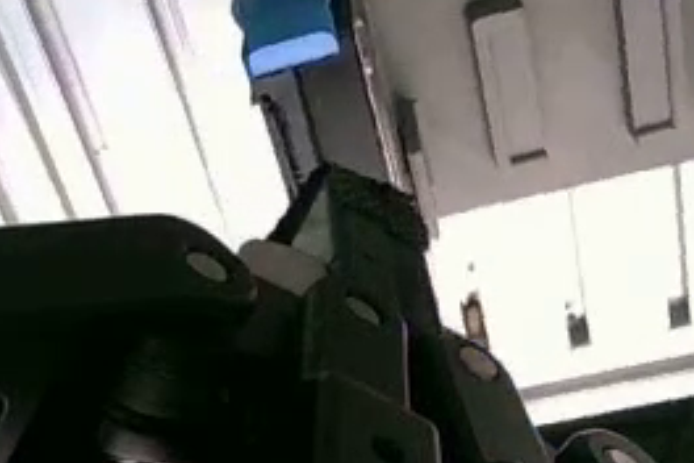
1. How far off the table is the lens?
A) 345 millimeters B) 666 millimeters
A)
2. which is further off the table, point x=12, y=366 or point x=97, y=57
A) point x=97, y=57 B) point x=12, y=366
B)
